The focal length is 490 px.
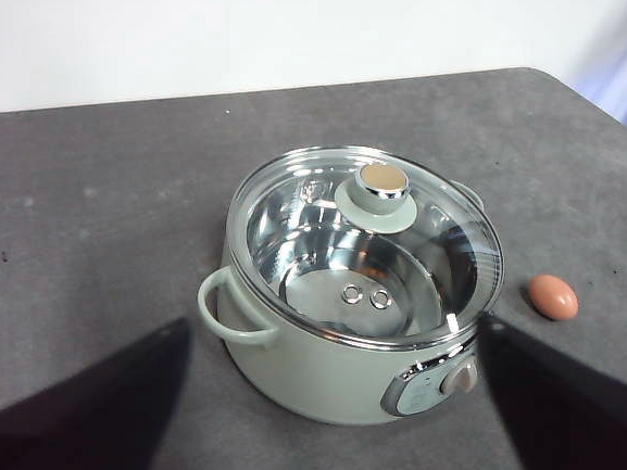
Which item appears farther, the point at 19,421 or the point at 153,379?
the point at 153,379

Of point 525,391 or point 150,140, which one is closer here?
point 525,391

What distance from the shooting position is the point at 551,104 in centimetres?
98.5

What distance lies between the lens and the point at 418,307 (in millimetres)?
505

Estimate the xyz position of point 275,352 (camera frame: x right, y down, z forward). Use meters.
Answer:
(-0.028, 0.088, 0.373)

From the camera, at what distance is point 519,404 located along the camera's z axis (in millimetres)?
107

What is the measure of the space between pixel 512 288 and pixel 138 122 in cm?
55.9

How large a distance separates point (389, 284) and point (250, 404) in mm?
192

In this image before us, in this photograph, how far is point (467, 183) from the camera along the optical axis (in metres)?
0.741

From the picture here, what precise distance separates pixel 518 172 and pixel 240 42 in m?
0.487

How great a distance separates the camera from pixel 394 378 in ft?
1.177

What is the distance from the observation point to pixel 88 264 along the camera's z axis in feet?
1.732

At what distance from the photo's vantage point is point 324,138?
768 millimetres

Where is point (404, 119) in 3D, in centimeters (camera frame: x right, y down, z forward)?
(15.8, -20.0, 84.8)

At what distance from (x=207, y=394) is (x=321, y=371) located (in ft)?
0.443

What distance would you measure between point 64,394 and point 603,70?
153.3 cm

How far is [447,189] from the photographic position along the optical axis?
1.611 ft

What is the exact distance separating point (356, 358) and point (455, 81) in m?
0.805

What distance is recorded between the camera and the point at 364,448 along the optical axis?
42.8cm

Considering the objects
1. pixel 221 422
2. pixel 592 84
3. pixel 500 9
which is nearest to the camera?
pixel 221 422

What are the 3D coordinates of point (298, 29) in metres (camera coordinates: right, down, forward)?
(-0.024, -0.334, 0.804)

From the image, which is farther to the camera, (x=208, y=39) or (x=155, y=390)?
(x=208, y=39)

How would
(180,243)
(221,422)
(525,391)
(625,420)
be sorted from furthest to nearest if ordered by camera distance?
1. (180,243)
2. (221,422)
3. (525,391)
4. (625,420)
